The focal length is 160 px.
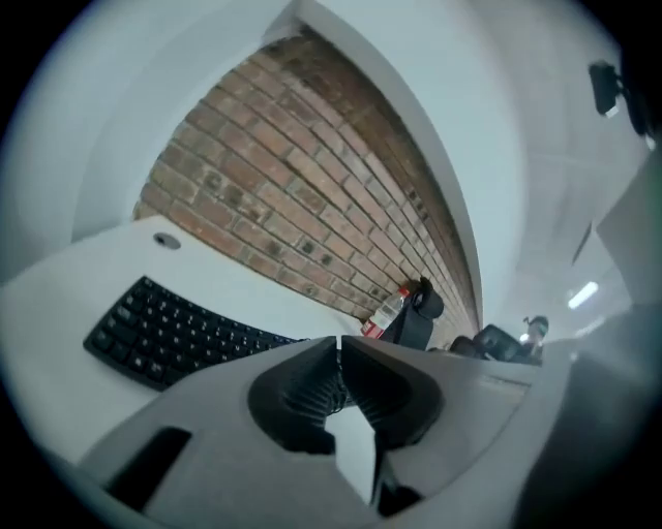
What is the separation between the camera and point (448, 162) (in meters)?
0.42

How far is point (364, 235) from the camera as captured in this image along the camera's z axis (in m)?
0.57

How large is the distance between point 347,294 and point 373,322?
192 millimetres

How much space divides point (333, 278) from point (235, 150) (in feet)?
1.69

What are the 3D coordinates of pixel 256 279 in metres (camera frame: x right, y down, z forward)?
(-0.228, 0.047, 0.430)

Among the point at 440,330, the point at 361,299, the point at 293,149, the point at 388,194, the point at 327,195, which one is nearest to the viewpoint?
the point at 293,149

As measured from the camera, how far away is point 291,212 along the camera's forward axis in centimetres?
44.1

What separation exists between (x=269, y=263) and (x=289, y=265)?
0.06m

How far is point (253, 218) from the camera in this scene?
1.332 feet

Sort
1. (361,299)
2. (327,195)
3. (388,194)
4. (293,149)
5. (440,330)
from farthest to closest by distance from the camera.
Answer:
(440,330) → (361,299) → (388,194) → (327,195) → (293,149)

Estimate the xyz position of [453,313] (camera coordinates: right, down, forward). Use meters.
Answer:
(1.217, 0.508, 1.317)

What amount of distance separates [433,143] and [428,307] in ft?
2.35

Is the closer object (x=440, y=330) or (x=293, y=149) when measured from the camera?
(x=293, y=149)

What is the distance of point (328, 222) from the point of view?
19.59 inches

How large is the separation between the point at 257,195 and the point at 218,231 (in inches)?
5.89

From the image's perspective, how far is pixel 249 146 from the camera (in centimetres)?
32.9

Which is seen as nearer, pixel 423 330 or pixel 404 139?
pixel 404 139

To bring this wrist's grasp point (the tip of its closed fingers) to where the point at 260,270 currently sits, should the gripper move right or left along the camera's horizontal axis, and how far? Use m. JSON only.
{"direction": "left", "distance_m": 0.240}

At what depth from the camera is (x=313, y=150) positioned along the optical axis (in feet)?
1.30

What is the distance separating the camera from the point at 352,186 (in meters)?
0.48

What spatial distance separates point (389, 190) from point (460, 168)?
29.5 centimetres

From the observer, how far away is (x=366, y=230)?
566 mm

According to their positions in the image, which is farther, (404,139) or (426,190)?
(426,190)

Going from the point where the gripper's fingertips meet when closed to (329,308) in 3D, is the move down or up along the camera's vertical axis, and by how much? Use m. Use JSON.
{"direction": "down", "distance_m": 0.127}

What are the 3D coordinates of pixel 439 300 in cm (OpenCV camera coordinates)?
(59.1, 20.5, 76.8)

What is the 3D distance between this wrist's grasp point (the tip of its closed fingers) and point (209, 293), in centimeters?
29.1

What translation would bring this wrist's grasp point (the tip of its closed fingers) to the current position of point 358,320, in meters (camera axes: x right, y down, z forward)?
(0.109, 0.216, 0.594)
